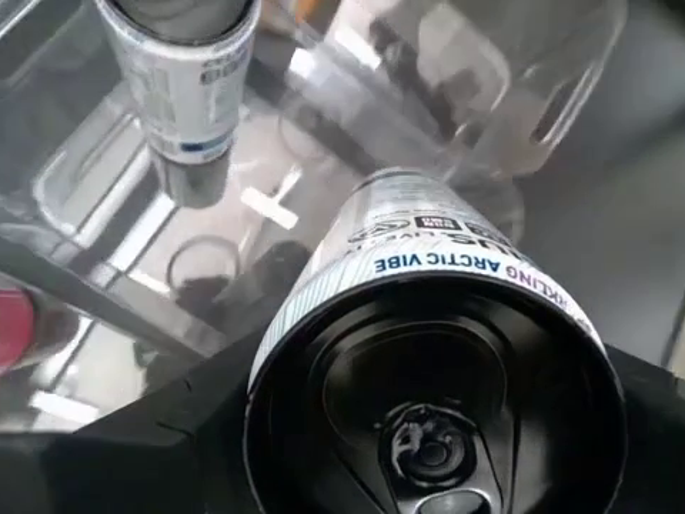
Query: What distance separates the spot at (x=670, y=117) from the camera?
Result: It's about 45.2 cm away.
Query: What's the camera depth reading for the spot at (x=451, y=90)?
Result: Around 37.2 cm.
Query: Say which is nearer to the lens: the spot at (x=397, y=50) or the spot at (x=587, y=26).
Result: The spot at (x=397, y=50), by the look of it.
